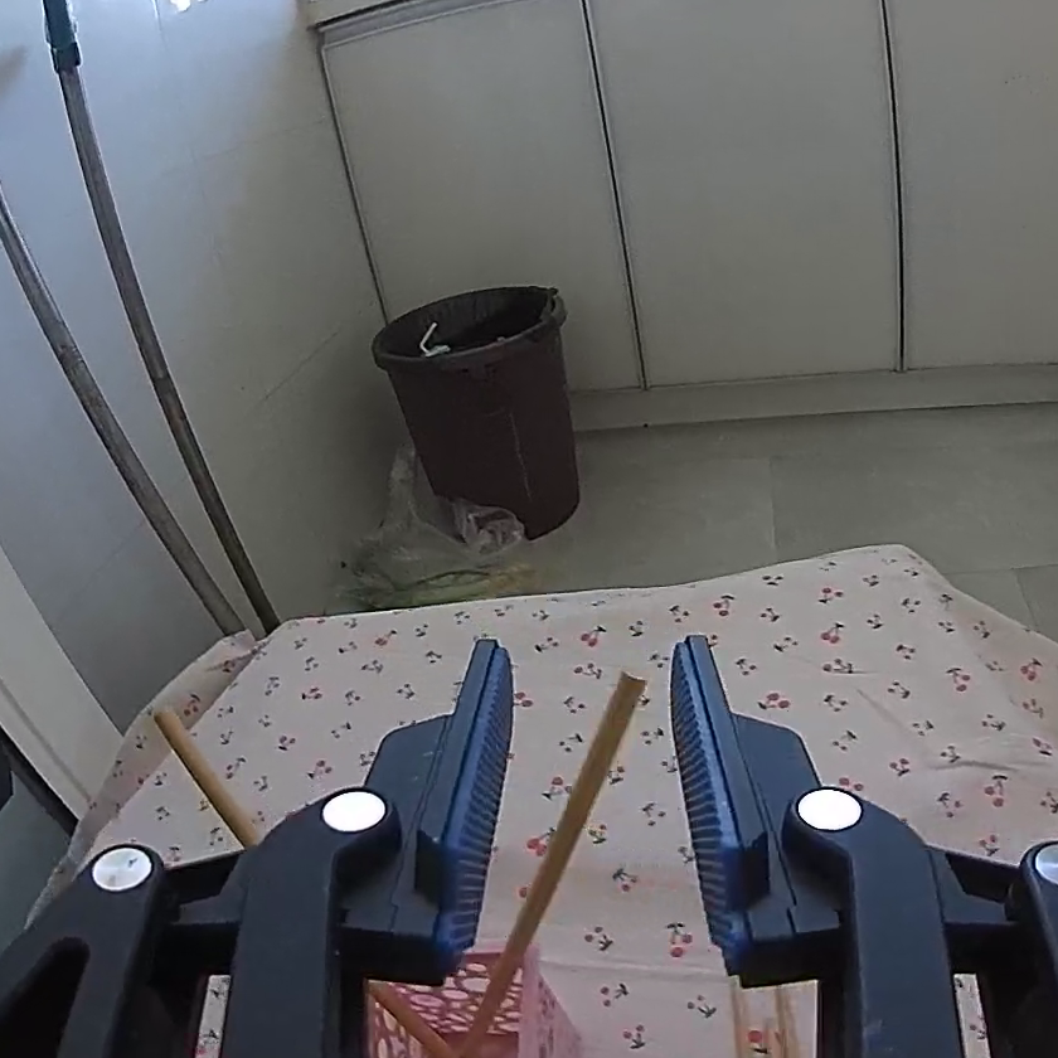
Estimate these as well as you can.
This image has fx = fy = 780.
Suppose the robot's fingers can barely span the dark bin at (488, 399). Would they span the white cabinets at (731, 171)? no
If the dark bin at (488, 399) were set centered on the white cabinets at (731, 171), would some of the white cabinets at (731, 171) still show around it when seen from above? yes
